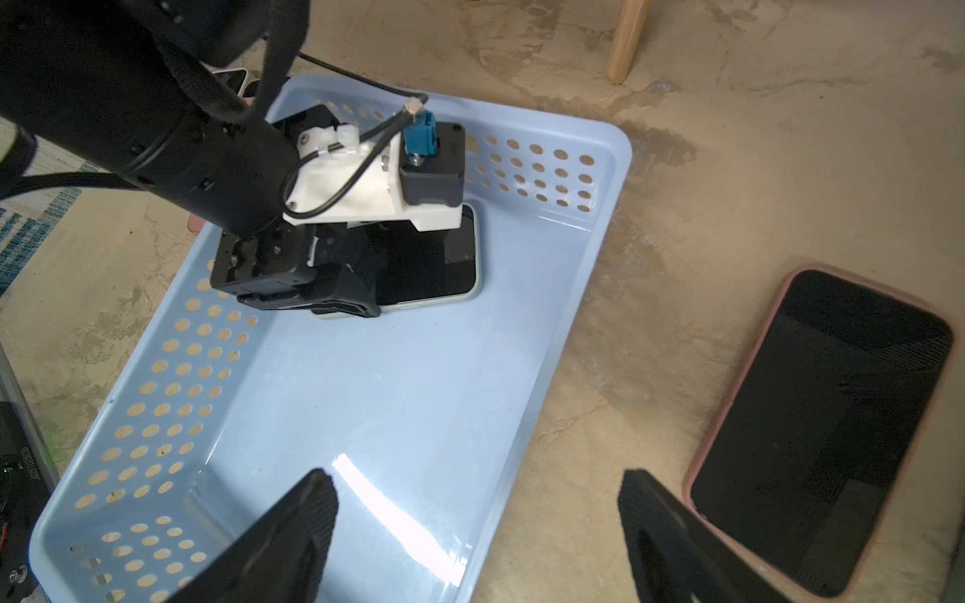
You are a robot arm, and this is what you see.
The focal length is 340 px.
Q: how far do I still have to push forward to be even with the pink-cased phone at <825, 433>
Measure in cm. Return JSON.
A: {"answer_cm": 7.1}
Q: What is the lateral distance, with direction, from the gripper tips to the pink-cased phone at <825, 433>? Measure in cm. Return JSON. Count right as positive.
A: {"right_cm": 18.5}
